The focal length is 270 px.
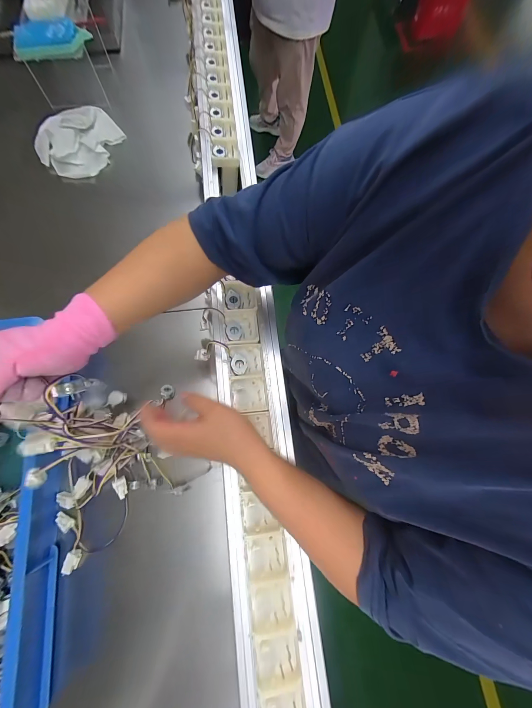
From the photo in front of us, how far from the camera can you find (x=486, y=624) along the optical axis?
173mm

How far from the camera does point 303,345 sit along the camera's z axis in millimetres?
289

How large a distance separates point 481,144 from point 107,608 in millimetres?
1005

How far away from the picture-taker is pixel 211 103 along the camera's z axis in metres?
0.551

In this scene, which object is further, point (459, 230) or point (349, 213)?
point (349, 213)

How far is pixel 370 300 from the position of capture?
228mm

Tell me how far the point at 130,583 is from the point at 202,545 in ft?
0.649

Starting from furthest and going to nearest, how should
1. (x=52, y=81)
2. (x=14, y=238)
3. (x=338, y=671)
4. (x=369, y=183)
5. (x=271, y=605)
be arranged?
(x=338, y=671) → (x=14, y=238) → (x=52, y=81) → (x=271, y=605) → (x=369, y=183)

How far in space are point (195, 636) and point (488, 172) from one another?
988 mm

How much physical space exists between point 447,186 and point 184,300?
269mm

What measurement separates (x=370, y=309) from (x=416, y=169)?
0.316ft

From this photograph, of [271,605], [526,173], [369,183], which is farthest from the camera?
[271,605]

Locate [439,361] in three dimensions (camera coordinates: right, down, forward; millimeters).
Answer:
(125, 6, 200)

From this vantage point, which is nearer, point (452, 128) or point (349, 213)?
point (452, 128)

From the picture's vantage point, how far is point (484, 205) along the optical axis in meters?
0.165

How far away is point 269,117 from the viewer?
168.7 centimetres

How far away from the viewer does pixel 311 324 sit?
27.0 cm

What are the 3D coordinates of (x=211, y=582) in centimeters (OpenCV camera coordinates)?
(-15.6, 64.7, 74.0)

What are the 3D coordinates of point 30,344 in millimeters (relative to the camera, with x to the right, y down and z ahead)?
(-206, -8, 227)

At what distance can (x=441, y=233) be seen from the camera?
178mm

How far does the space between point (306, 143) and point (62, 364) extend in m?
1.888

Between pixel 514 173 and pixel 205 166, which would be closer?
pixel 514 173

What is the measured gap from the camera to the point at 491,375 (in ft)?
0.569
